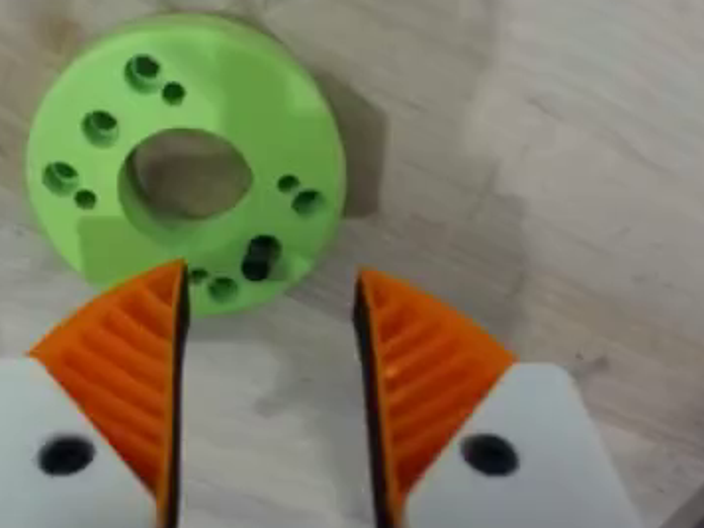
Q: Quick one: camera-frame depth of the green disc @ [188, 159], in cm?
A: 20.9 cm
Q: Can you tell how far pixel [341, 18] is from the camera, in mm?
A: 196 mm
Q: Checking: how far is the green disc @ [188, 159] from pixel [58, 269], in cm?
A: 5.9 cm
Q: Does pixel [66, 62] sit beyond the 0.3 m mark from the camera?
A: no
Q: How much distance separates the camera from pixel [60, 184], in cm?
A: 19.3 cm
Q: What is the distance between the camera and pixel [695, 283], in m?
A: 0.261 m
